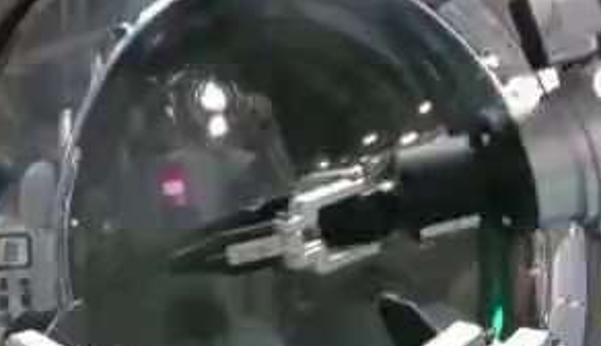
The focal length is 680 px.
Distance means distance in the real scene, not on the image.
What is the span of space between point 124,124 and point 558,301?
367mm

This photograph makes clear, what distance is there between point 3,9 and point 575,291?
19.31 inches

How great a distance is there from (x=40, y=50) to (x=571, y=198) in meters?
0.335

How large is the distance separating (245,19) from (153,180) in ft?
0.500

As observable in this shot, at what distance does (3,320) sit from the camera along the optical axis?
1.315ft

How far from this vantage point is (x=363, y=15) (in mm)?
571

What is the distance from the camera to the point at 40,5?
1.465 feet

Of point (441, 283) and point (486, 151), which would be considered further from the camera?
point (441, 283)

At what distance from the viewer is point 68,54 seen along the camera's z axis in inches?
17.61

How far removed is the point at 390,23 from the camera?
1.897ft

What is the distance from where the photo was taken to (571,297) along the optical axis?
577 millimetres

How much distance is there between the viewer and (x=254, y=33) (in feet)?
1.790

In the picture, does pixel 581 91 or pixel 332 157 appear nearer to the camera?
pixel 581 91

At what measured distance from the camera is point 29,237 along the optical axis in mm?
414

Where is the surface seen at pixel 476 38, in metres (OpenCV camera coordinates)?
(0.147, -0.116, 0.602)

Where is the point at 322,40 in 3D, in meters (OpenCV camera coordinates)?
(0.016, -0.111, 0.569)

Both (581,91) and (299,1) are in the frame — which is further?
(299,1)

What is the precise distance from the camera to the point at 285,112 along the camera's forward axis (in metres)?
0.560

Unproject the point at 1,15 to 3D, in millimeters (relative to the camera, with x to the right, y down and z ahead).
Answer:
(-211, -111, 451)

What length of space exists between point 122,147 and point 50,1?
114 millimetres

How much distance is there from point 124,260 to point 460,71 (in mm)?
321
